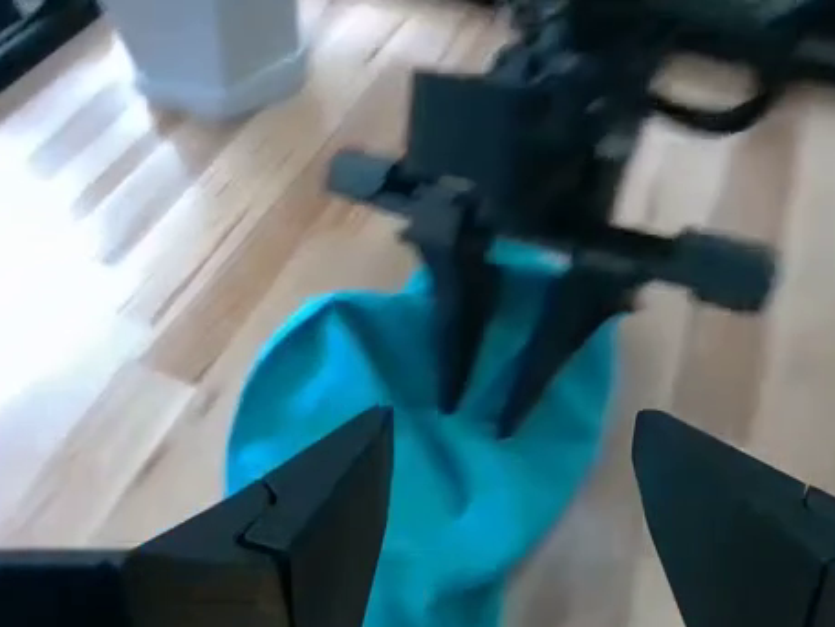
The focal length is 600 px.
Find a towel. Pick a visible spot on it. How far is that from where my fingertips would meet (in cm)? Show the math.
Where the fingertips would meet: pixel (527, 438), depth ~ 11.0 cm
Towel: pixel (486, 488), depth ~ 25.4 cm
Forward = object depth - fingertip depth = 25.4 - 11.0 = 14.4 cm
Right of the fingertips ~ -0.4 cm
Down from the fingertips ~ 4.7 cm
Straight-line distance = sqrt(forward**2 + right**2 + down**2) = sqrt(14.4**2 + (-0.4)**2 + 4.7**2) = 15.2 cm
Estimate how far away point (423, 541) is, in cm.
24.5
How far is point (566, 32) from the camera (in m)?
0.189
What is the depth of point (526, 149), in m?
0.186
